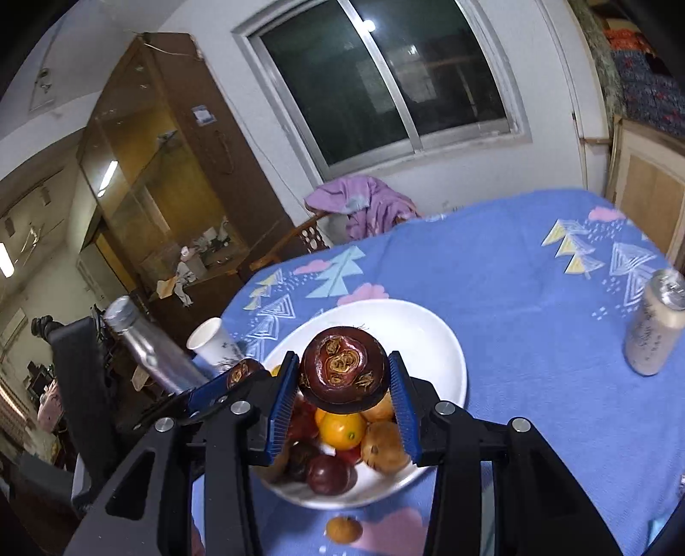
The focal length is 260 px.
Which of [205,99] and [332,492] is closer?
[332,492]

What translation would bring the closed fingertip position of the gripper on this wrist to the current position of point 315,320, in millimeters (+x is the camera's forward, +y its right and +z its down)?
(237, -41, 4)

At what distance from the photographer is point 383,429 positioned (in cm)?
18.7

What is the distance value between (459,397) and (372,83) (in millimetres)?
1413

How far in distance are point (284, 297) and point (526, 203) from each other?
527mm

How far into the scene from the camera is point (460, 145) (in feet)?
3.420

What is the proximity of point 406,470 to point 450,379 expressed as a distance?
0.307 feet

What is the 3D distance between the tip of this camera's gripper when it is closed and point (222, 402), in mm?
88

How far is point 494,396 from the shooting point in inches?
8.16

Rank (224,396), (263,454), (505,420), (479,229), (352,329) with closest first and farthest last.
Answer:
(263,454) → (352,329) → (224,396) → (505,420) → (479,229)

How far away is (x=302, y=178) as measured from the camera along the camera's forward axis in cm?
132.9

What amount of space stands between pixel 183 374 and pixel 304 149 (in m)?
1.331

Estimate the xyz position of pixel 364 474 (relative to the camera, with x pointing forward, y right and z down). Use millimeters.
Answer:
(196, 18, 166)

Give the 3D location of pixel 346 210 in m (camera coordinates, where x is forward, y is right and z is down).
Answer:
(1.070, 0.007, -0.340)

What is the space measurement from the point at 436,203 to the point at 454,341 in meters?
1.141

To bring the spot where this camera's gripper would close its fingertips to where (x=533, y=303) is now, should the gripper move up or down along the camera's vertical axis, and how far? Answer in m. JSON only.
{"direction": "up", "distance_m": 0.022}

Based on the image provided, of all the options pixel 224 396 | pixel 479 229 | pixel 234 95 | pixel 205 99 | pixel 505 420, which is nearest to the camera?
pixel 224 396

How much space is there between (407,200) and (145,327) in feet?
3.014

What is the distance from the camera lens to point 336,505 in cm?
15.6

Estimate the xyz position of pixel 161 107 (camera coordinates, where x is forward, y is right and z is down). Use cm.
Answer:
(75.1, -83.3, -83.9)

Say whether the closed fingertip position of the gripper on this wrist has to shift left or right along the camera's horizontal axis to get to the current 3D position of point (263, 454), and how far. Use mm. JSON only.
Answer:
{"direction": "left", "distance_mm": 24}

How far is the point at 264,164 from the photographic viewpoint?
4.270 ft

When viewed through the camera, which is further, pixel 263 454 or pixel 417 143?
pixel 417 143

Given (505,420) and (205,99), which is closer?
(505,420)

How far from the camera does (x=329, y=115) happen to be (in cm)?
120.4

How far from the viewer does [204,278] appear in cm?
119.4

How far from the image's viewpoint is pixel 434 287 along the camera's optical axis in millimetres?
360
